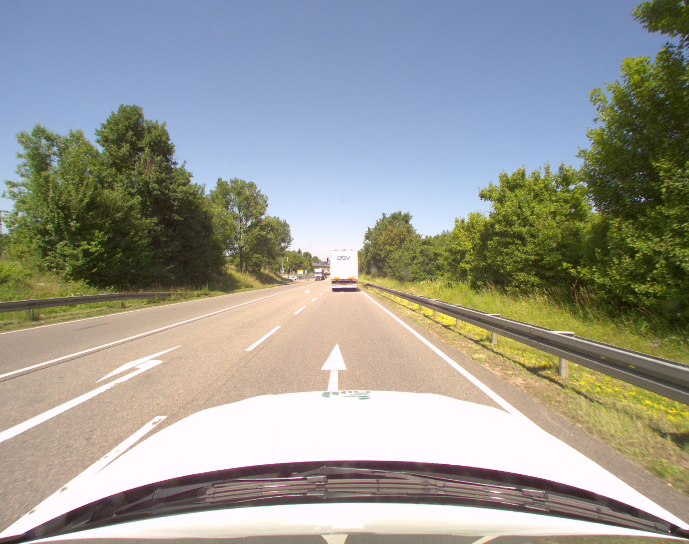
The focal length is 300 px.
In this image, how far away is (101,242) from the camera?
1679 cm

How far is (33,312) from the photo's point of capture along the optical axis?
32.8ft

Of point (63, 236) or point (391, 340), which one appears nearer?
point (391, 340)

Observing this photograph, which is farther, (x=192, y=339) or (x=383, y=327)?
(x=383, y=327)

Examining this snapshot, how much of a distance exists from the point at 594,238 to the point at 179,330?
38.1 feet

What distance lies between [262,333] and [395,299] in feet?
36.9

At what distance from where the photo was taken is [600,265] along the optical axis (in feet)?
24.7

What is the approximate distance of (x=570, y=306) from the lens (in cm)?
871

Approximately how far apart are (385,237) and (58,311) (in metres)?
38.8

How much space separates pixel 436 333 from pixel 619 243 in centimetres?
444

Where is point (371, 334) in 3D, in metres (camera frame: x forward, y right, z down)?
(7.77, 0.68, 1.59)

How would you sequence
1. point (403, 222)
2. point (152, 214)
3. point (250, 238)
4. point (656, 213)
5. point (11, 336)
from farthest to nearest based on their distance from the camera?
1. point (403, 222)
2. point (250, 238)
3. point (152, 214)
4. point (11, 336)
5. point (656, 213)

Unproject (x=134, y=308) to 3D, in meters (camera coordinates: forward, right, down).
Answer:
(14.24, -9.92, 1.69)

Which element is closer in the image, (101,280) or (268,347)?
(268,347)

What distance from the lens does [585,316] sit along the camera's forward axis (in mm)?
7748

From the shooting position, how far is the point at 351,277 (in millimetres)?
28137

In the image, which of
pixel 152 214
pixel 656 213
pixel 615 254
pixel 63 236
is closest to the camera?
pixel 656 213

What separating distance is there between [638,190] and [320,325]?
8356 mm

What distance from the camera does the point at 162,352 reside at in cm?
612

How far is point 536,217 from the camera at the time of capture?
11392mm

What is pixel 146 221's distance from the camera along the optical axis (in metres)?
21.2

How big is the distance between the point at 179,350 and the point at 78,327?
5660 millimetres

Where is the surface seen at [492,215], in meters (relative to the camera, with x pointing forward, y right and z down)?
(12.32, 5.95, -2.22)
